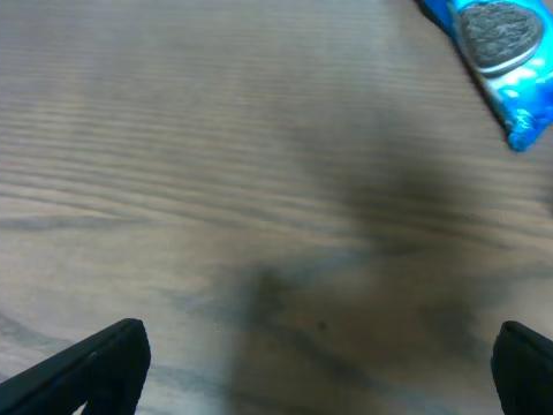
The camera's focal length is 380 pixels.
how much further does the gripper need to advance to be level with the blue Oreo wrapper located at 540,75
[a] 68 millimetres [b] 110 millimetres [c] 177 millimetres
[b]
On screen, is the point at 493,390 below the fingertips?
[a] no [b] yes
[b]
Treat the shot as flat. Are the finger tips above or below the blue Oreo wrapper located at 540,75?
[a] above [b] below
[b]
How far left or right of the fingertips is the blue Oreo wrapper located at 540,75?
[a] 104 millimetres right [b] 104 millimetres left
[a]
